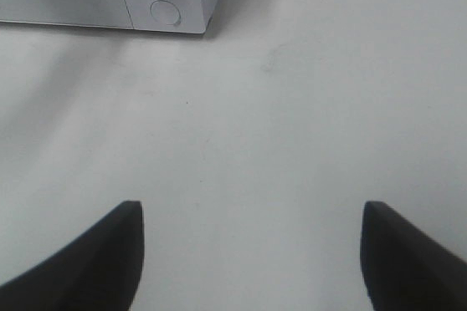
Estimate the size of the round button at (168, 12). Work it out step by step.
Actual size ≈ 3.5 cm
Endpoints: (151, 12), (179, 12)
Size in pixels = 179 - 151 = 28 px
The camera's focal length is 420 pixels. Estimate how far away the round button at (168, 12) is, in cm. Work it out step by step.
Distance = focal length × actual size / size in pixels = 420 × 3.5 / 28 = 52.5 cm
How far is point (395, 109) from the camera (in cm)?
45.9
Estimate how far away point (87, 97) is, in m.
0.481
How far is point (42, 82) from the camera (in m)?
0.497
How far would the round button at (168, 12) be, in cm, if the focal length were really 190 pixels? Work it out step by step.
Distance = focal length × actual size / size in pixels = 190 × 3.5 / 28 = 23.8 cm
